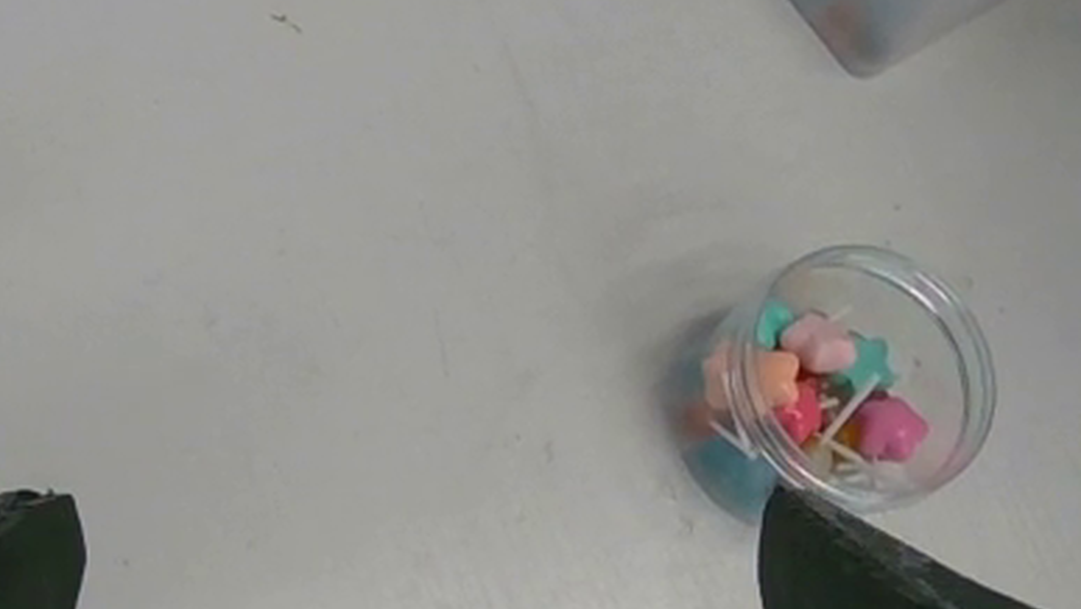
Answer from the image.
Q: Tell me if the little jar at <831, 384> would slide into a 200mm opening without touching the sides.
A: Yes.
